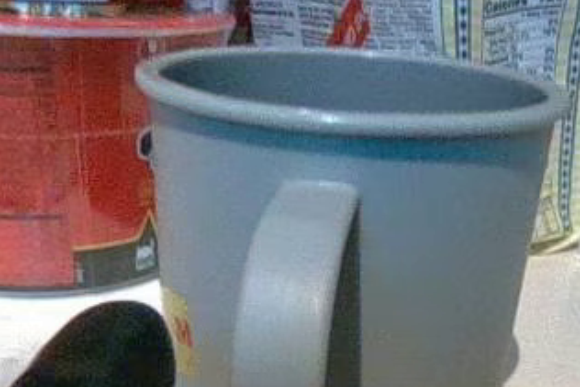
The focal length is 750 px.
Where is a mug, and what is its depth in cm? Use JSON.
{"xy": [347, 191], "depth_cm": 10.9}
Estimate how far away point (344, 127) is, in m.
0.11
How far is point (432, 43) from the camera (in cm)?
24.1
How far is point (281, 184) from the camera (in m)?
0.11
